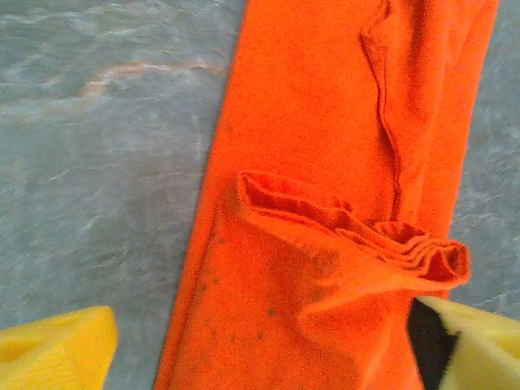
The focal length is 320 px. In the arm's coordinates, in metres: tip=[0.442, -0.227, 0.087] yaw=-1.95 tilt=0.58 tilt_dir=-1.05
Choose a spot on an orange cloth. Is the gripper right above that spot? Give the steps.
Orange cloth: pixel (333, 178)
Going straight down, the gripper lands at: (211, 267)
Offset right in the image ≈ 0.067 m
Offset up in the image ≈ 0.043 m
Image right, in the arm's axes = (cos(yaw), sin(yaw)) = (cos(-1.95), sin(-1.95)) = (-0.370, -0.929)
Image up, in the arm's axes = (-sin(yaw), cos(yaw)) = (0.929, -0.370)
Move = offset right × image right + offset up × image up = 0.067 × (-0.370, -0.929) + 0.043 × (0.929, -0.370) = (0.015, -0.078) m
Target = tip + move = (0.442, -0.227) + (0.015, -0.078) = (0.457, -0.305) m
Distance to move = √(0.015² + (-0.078)²) = 0.079 m
Lined up (within 0.02 m)? 0.079 ≥ 0.02, so no
